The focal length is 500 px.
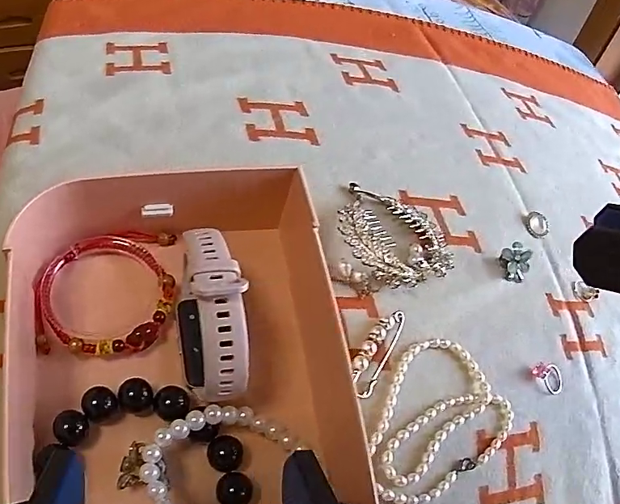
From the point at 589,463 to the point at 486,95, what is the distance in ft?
1.014

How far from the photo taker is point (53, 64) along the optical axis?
0.310m

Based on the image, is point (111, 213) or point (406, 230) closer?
point (111, 213)

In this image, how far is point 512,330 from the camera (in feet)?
0.905

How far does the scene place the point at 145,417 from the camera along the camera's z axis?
192 millimetres

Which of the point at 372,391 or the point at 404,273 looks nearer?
the point at 372,391

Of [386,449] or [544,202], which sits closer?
[386,449]

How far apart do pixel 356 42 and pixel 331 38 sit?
0.077 ft

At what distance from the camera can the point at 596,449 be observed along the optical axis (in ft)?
0.820

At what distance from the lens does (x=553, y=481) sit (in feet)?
0.757

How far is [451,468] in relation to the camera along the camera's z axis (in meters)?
0.220

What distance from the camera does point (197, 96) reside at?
1.040 feet

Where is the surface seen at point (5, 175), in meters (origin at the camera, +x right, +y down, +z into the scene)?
(-0.171, -0.051, 0.247)

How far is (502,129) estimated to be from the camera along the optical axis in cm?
39.4

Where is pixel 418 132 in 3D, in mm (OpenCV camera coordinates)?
(82, -88, 354)

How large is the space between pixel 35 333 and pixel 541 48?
0.623 metres

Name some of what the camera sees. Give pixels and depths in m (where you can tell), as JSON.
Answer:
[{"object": "black bead bracelet", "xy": [135, 393]}, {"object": "pink box", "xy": [330, 307], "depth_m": 0.199}, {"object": "long pearl necklace", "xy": [431, 417]}, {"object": "red cord bracelet", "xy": [98, 307]}, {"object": "pink watch", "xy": [217, 323], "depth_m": 0.170}]

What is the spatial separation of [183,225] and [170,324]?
5.2 cm
